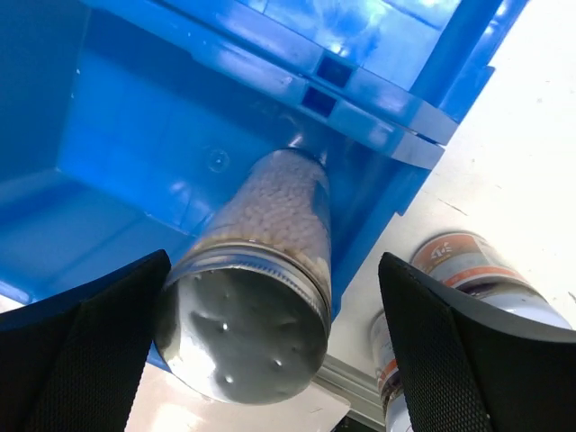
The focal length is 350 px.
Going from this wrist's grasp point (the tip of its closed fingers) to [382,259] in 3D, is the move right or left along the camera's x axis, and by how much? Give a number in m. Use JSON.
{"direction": "right", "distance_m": 0.046}

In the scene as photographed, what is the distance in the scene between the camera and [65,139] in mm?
251

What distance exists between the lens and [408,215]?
0.247 m

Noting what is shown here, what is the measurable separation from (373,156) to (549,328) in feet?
0.561

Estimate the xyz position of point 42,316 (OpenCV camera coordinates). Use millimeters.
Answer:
(-56, 22, 80)

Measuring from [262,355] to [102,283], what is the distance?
0.053 metres

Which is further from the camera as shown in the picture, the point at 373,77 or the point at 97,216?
the point at 97,216

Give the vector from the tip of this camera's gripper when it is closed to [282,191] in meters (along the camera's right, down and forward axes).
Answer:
(0.004, -0.030, 0.006)

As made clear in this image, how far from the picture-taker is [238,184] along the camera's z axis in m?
0.250

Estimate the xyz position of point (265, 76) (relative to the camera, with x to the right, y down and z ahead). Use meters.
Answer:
(-0.008, -0.050, 0.120)

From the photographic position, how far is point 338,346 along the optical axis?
0.958 feet

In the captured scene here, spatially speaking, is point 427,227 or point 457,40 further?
point 427,227

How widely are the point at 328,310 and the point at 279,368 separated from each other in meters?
0.023

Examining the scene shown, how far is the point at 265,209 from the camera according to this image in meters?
0.134

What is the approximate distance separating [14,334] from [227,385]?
63 mm

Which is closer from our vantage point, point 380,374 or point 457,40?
point 457,40

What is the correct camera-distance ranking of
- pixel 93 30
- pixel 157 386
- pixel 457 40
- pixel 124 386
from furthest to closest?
pixel 157 386 → pixel 93 30 → pixel 457 40 → pixel 124 386

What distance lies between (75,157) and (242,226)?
0.666ft

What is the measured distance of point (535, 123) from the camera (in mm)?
218

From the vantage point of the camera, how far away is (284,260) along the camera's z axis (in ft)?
0.340

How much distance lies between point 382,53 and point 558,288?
0.684 feet

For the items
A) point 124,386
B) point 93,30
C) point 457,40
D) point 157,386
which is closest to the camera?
point 124,386

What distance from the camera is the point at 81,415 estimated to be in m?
0.088

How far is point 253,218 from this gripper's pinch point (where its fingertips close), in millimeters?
30

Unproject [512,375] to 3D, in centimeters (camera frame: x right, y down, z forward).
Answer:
(3.9, 2.7, 6.1)

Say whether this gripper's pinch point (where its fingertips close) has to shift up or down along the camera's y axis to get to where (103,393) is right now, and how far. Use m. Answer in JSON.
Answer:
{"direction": "down", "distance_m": 0.032}

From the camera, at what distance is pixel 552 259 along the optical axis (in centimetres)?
24.6
